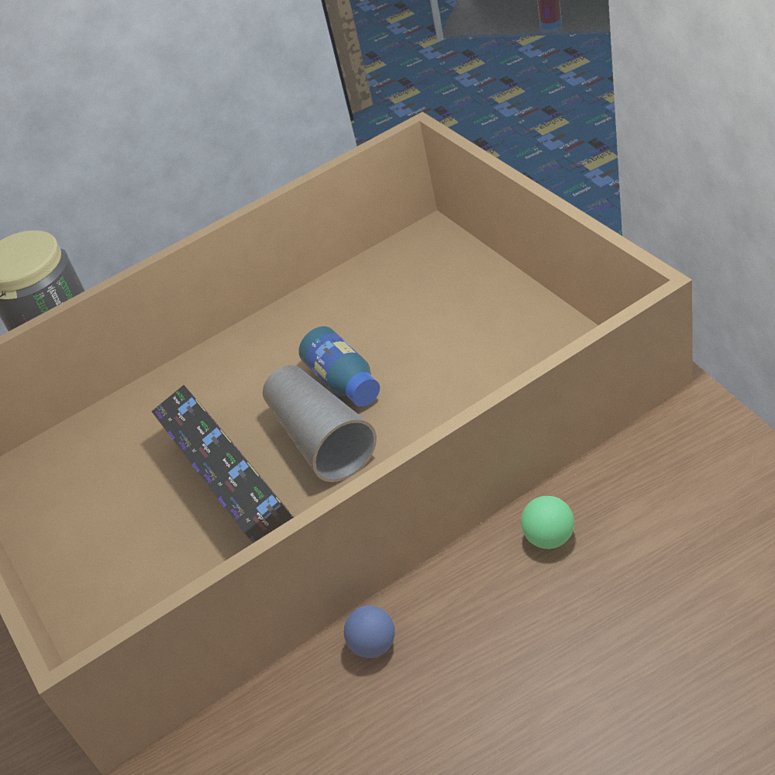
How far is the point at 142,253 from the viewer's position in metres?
1.654

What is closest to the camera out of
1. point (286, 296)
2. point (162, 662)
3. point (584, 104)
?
point (162, 662)

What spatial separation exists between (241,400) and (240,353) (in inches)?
2.73

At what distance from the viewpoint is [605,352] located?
0.929 metres

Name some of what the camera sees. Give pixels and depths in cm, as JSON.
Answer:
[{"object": "box", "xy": [222, 465], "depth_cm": 98.8}, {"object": "ball", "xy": [547, 522], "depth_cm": 89.7}]

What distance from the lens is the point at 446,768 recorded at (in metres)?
0.809

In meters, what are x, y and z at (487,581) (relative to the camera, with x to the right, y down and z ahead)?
(0.081, 0.157, 0.915)

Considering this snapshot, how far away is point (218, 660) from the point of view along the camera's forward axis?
862mm

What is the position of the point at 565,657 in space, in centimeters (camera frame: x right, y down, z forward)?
(13.4, 20.3, 85.3)

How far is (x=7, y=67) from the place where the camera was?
1.413 metres

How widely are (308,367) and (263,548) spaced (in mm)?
335

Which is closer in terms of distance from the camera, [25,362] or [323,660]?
[323,660]

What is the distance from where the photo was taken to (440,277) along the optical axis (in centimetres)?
119.3

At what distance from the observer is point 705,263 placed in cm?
149.0

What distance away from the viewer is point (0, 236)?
5.043ft

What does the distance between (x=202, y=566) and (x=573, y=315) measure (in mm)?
431

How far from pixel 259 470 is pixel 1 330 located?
0.735m
